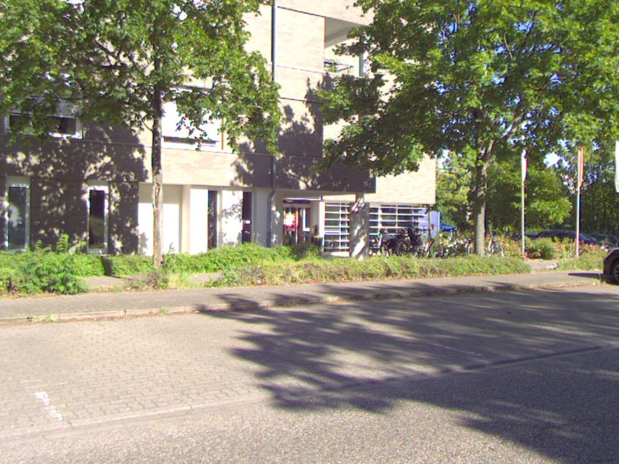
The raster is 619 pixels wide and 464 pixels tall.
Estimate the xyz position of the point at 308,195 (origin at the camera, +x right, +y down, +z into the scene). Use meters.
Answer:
(-0.11, -1.66, 29.59)

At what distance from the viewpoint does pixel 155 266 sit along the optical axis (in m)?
12.1

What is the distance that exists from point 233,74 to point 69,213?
6.87 meters

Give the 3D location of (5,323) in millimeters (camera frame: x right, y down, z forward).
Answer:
(-4079, 1182, 8070)

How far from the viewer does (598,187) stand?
4858cm

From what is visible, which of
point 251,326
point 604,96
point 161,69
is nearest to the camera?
point 251,326

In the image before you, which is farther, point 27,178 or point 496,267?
point 496,267

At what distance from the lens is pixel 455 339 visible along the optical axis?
8199 mm

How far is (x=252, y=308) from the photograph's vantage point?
32.7ft

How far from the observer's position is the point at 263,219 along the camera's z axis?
20.4 meters

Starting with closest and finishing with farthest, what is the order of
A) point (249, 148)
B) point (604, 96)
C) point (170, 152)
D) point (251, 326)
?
point (251, 326), point (604, 96), point (170, 152), point (249, 148)

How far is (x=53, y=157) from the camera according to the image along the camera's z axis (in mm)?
16232

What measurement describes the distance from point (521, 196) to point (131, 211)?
17486mm

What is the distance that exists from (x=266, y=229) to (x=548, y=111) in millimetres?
8833

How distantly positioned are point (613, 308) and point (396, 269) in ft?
17.4

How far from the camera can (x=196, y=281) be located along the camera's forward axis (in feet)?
41.6

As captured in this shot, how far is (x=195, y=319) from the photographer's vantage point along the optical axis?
355 inches

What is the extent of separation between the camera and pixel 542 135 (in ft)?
68.9

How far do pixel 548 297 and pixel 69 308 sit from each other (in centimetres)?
877

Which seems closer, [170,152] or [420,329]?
[420,329]

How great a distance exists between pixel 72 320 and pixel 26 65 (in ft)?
16.6

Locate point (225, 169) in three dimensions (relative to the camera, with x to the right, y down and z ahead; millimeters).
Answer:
(-2653, -1880, 19373)

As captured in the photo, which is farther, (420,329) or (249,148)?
(249,148)
